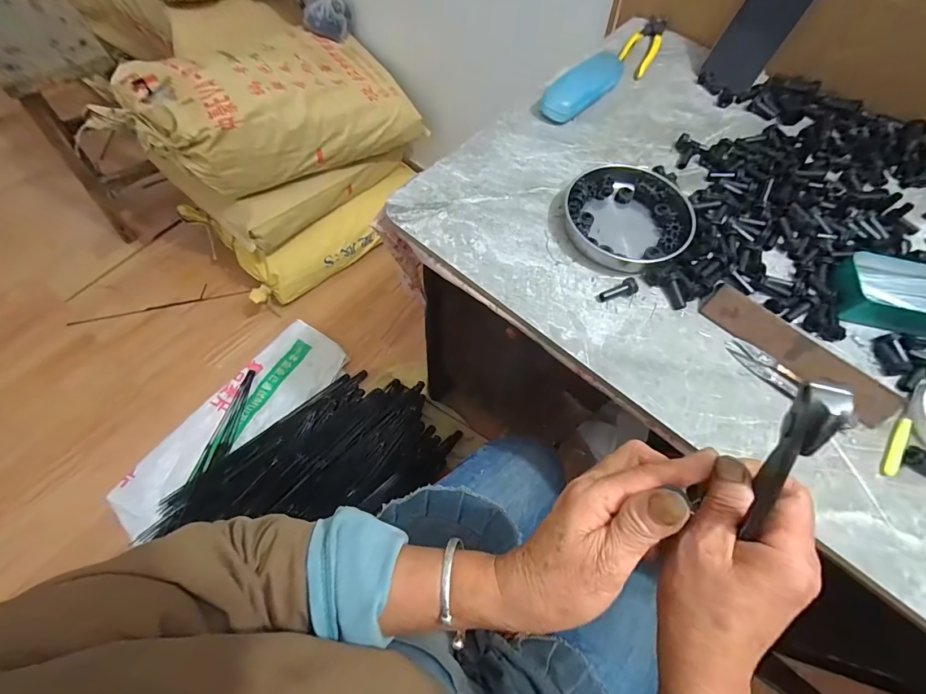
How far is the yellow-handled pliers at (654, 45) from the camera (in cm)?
62.2
